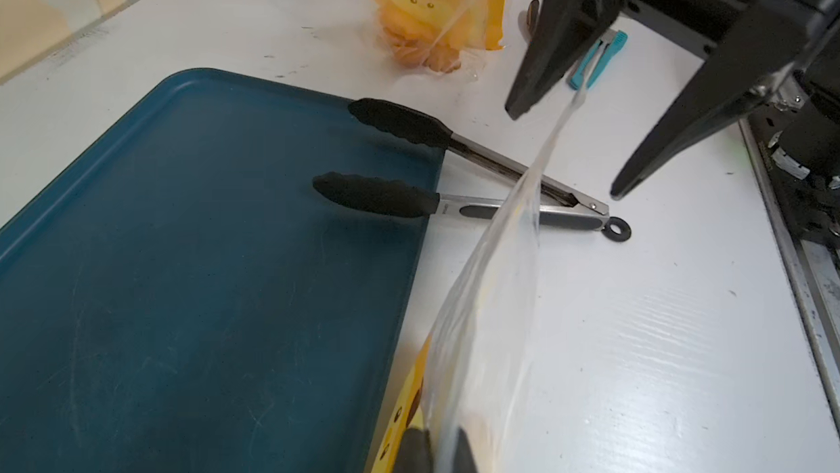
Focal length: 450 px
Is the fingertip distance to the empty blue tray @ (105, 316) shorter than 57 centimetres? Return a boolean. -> True
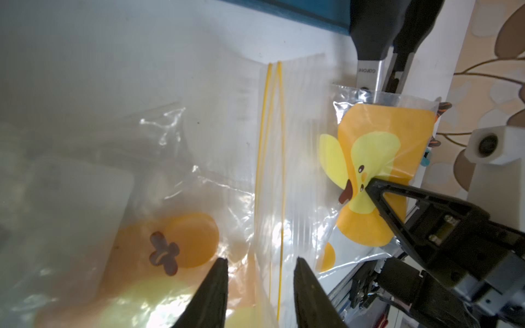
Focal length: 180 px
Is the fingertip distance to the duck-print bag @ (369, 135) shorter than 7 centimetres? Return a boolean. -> False
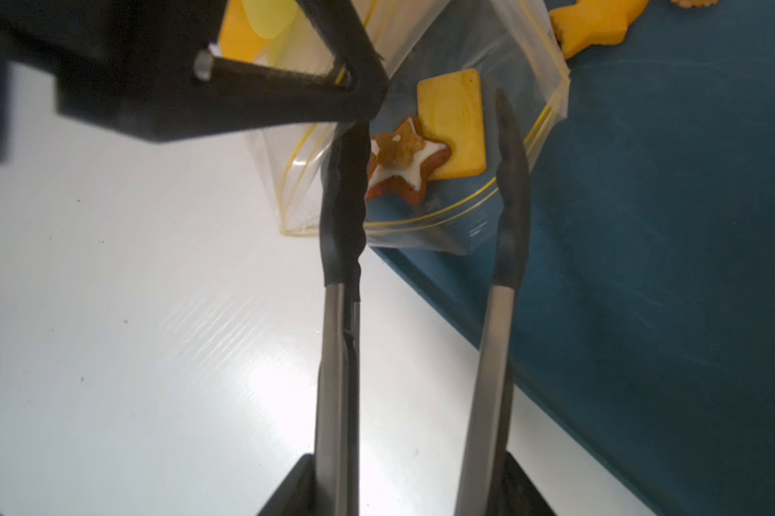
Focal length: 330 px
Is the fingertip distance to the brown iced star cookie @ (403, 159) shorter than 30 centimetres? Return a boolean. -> True
